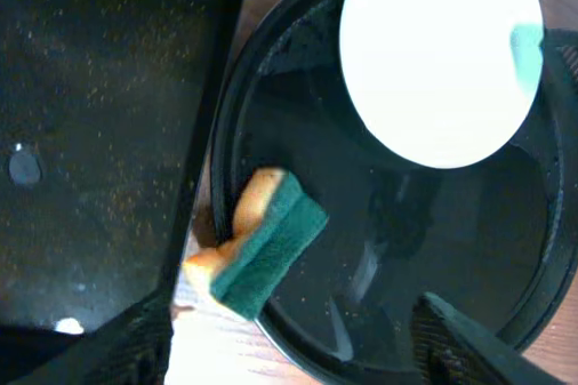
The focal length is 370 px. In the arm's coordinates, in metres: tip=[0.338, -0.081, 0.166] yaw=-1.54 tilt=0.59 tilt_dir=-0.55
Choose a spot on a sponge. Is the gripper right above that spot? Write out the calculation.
Sponge: pixel (234, 272)
Going straight down, the gripper lands at: (204, 234)
Offset right in the picture ≈ 0.012 m
Offset up in the picture ≈ -0.018 m
Picture right, in the arm's axes = (cos(yaw), sin(yaw)) = (cos(-1.54), sin(-1.54)) = (0.031, -1.000)
Picture up, in the arm's axes = (-sin(yaw), cos(yaw)) = (1.000, 0.031)
Move = offset right * picture right + offset up * picture up = 0.012 * (0.031, -1.000) + (-0.018) * (1.000, 0.031) = (-0.018, -0.013) m
New position = tip + move = (0.338, -0.081) + (-0.018, -0.013) = (0.320, -0.094) m
Distance to move = sqrt((-0.018)^2 + (-0.013)^2) = 0.022 m
Lined up (within 0.02 m)? 0.022 >= 0.02, so no
